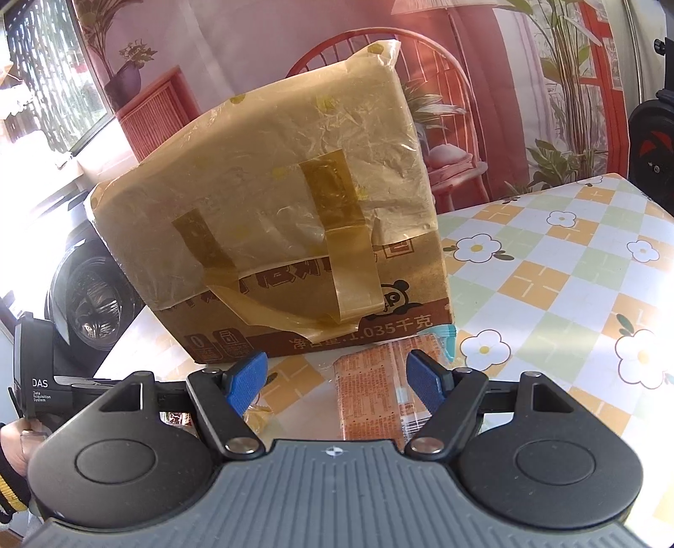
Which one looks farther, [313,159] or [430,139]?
[430,139]

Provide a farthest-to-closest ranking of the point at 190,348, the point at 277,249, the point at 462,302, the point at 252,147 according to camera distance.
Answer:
the point at 190,348, the point at 462,302, the point at 277,249, the point at 252,147

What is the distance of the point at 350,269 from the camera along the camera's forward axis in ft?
0.652

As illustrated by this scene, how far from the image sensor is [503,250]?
308 millimetres

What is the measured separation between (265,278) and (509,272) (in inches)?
9.11

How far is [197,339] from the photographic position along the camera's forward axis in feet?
1.000

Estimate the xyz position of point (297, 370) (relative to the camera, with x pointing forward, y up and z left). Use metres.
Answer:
(0.287, -0.087, 0.036)

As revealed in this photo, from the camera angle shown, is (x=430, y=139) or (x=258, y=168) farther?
(x=430, y=139)

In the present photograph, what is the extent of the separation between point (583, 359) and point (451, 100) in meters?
0.550

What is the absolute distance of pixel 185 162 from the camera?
18.6 cm

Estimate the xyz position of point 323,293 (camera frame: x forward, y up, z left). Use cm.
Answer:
(24.5, -1.2, 0.9)

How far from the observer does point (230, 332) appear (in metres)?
0.289

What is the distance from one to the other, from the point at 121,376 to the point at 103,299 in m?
0.957

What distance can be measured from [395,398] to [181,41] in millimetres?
698

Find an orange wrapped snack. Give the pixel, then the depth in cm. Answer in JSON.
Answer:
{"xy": [370, 392], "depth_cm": 19.1}

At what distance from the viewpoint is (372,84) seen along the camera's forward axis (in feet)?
0.499

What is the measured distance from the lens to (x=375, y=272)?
197 mm

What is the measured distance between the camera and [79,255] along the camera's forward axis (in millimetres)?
759
